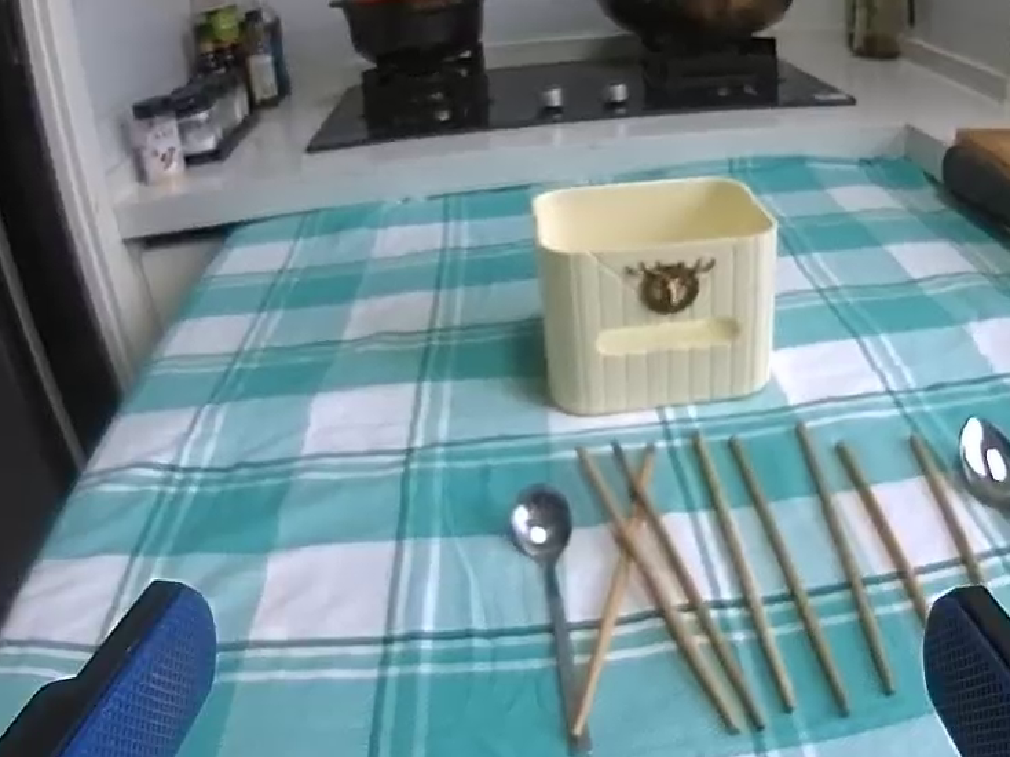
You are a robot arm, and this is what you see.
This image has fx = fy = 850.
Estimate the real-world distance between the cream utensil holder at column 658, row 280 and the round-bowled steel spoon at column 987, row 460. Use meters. My estimate is 0.238 metres.
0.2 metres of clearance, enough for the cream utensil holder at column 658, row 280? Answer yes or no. Yes.
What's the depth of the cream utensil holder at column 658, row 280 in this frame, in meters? Around 0.538 metres.
